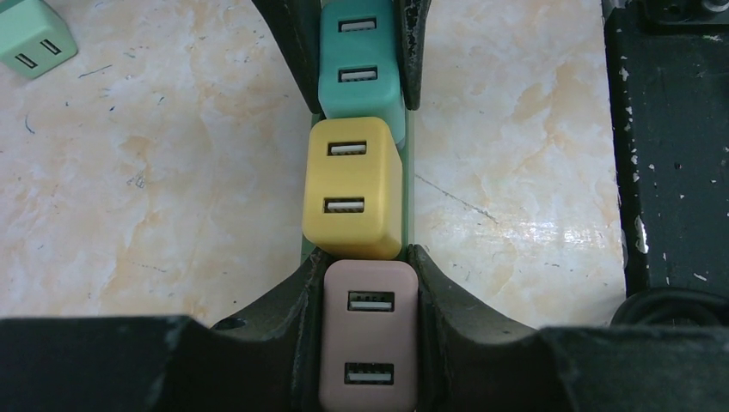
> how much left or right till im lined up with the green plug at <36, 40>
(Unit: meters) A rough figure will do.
0.22 m to the left to line up with the green plug at <36, 40>.
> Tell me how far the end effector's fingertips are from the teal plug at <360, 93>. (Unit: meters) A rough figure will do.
0.06 m in a straight line.
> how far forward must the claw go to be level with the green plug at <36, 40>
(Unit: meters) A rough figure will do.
About 0.16 m, forward only.
